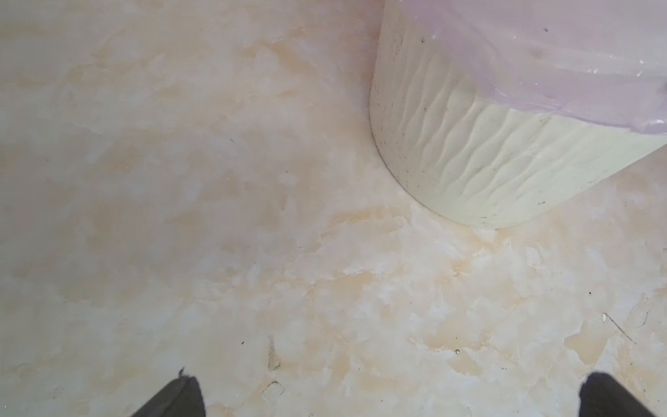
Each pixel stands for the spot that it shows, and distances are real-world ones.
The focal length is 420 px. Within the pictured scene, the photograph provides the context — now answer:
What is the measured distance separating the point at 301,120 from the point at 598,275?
30.9 centimetres

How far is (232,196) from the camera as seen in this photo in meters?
0.37

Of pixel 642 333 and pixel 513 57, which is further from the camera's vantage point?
pixel 642 333

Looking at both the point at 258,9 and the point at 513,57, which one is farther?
the point at 258,9

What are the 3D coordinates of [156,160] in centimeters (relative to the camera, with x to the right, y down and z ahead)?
(-14.6, -4.0, 37.7)

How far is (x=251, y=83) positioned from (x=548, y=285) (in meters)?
0.33

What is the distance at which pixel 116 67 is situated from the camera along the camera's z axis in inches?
15.92

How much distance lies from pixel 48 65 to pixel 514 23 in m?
0.40

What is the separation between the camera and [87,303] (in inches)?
13.26

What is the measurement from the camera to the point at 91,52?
408 mm

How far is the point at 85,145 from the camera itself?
377mm

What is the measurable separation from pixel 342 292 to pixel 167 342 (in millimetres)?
129

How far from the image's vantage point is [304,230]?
1.203 ft

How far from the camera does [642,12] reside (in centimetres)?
13.3

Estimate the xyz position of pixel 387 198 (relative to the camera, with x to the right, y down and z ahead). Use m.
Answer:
(0.052, -0.010, 0.383)

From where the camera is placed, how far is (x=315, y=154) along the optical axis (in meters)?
0.39

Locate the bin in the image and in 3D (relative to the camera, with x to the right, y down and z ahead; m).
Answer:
(496, 154), at (0.105, -0.033, 0.257)
